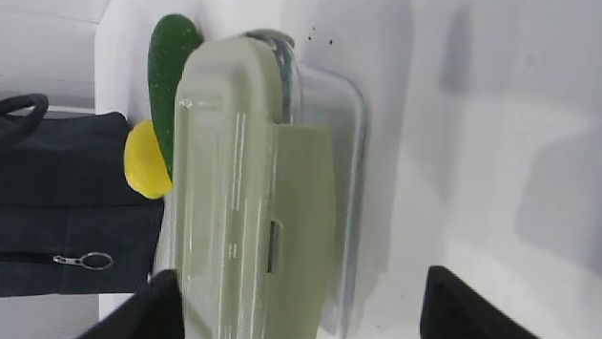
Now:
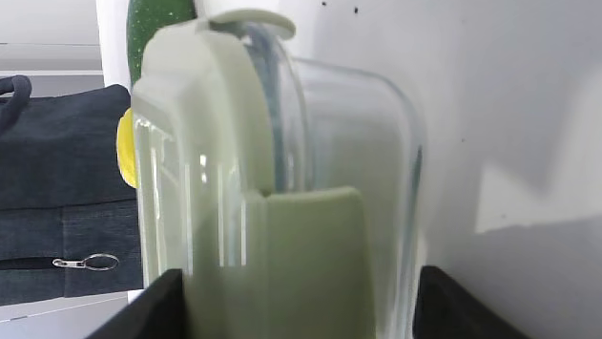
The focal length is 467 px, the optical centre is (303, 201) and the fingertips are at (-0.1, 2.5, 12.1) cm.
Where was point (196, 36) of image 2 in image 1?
[240, 40]
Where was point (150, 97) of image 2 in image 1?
[196, 85]
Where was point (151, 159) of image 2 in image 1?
[188, 134]
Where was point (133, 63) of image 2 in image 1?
[152, 84]
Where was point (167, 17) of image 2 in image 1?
[180, 50]
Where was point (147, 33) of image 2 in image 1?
[165, 61]
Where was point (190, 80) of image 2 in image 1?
[236, 65]
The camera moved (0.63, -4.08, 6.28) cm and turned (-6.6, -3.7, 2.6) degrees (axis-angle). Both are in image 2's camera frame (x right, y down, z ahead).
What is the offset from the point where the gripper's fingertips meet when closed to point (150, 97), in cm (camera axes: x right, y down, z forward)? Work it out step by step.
Same point in image 1: (196, 85)
Lens distortion: small
Without the rotation = (196, 85) rotated by (6.6, 3.7, -2.6) degrees = (218, 32)
Shift in x = 218 - 150 = 68 px
Pixels from centre = 218 - 303 = -85 px
Depth = (focal length · move right - pixels from centre · move ahead) / shift = (467 · 0.63 - (-85) · 6.28) / 68 = (294.21 - (-533.8)) / 68 = 828.01 / 68 = 12.2 cm
Right of the camera = (x - centre x) · depth / focal length = (150 - 303) · 12.2 / 467 = -4.0 cm
Down from the camera = (y - centre y) · depth / focal length = (97 - 201) · 12.2 / 467 = -2.7 cm
From the fingertips = (right, down, depth) - fingertips = (-4.0, -2.7, 12.2) - (-0.1, 2.5, 12.1) = (-3.9, -5.2, 0.1) cm
Is that point where the fingertips would close? no
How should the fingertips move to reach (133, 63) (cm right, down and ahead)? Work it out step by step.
Same point in image 1: (152, 84)
Lens distortion: small
Without the rotation = (152, 84) rotated by (6.6, 3.7, -2.6) degrees = (174, 34)
Shift in x = 174 - 133 = 41 px
Pixels from centre = 174 - 303 = -129 px
Depth = (focal length · move right - pixels from centre · move ahead) / shift = (467 · 0.63 - (-129) · 6.28) / 41 = (294.21 - (-810.12)) / 41 = 1104.33 / 41 = 26.9 cm
Right of the camera = (x - centre x) · depth / focal length = (133 - 303) · 26.9 / 467 = -9.8 cm
Down from the camera = (y - centre y) · depth / focal length = (63 - 201) · 26.9 / 467 = -7.9 cm
From the fingertips = (right, down, depth) - fingertips = (-9.8, -7.9, 26.9) - (-0.1, 2.5, 12.1) = (-9.7, -10.4, 14.8) cm
Is that point where the fingertips would close? no
